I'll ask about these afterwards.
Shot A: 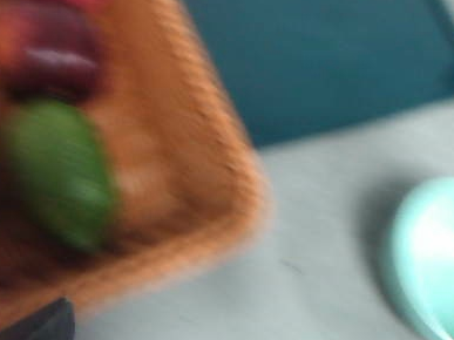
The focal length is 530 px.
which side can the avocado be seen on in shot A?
Left.

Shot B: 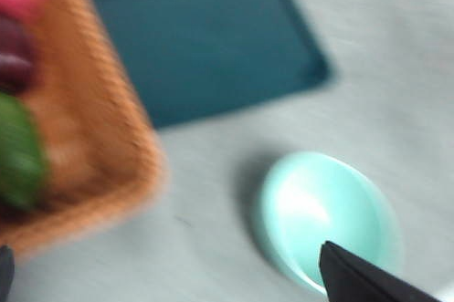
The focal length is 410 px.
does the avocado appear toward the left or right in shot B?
Left.

